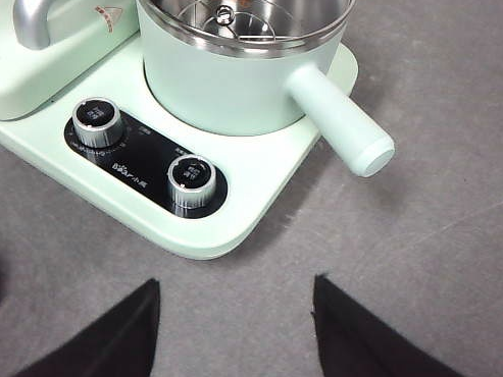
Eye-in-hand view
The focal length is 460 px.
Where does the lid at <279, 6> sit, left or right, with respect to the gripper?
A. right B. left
A.
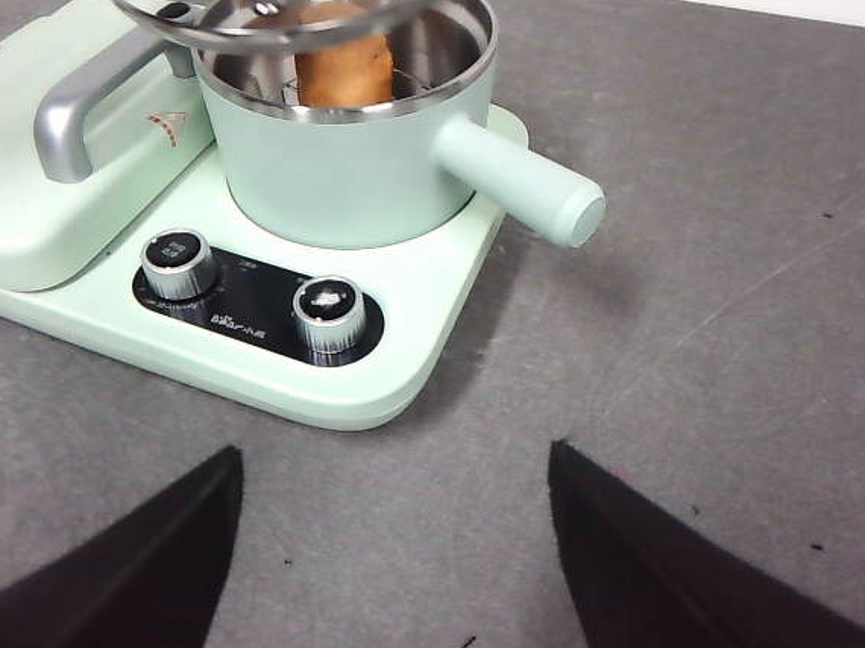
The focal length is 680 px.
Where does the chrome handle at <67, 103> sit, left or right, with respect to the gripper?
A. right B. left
B.
